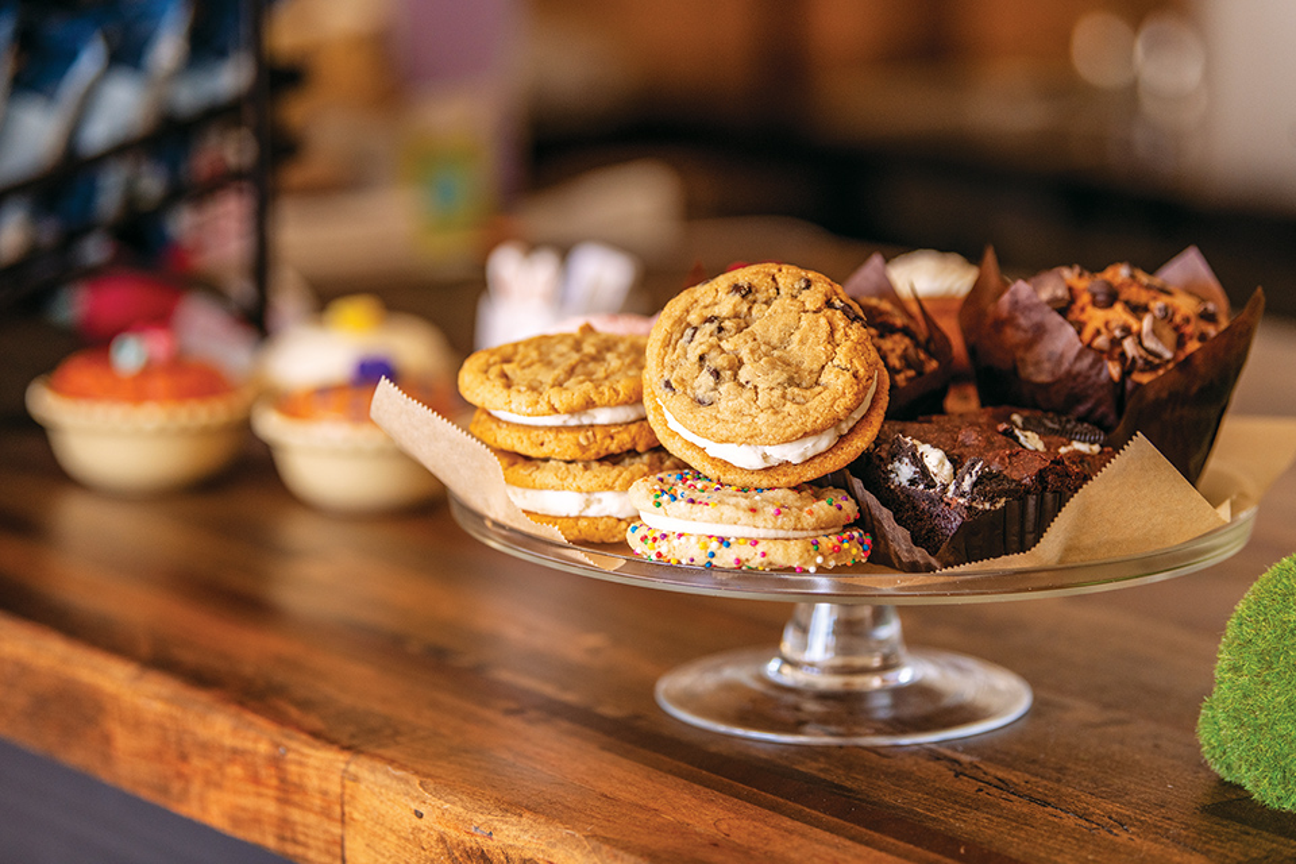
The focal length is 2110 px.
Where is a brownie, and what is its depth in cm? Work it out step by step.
Pixel: (980, 477)
Opposite edges: (867, 490), (1110, 458)
Size in the image = sqrt((1110 - 867)**2 + (490 - 458)**2) = 245 px
Actual size ~ 8.3 cm
Distance = focal length * actual size / size in the image = 2110 * 8.3 / 245 = 71.5 cm
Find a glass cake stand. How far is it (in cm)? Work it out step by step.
Pixel: (849, 636)
Opposite edges: (471, 533), (1244, 544)
Size in the image = sqrt((1244 - 471)**2 + (544 - 533)**2) = 773 px
Actual size ~ 29.0 cm
Distance = focal length * actual size / size in the image = 2110 * 29.0 / 773 = 79.2 cm
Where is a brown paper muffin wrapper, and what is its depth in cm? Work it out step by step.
Pixel: (1083, 377)
Opposite edges: (964, 336), (1231, 390)
Size in the image = sqrt((1231 - 964)**2 + (390 - 336)**2) = 272 px
Actual size ~ 9.9 cm
Distance = focal length * actual size / size in the image = 2110 * 9.9 / 272 = 76.8 cm
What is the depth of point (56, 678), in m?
0.861
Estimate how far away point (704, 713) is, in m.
0.792
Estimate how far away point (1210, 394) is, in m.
0.756
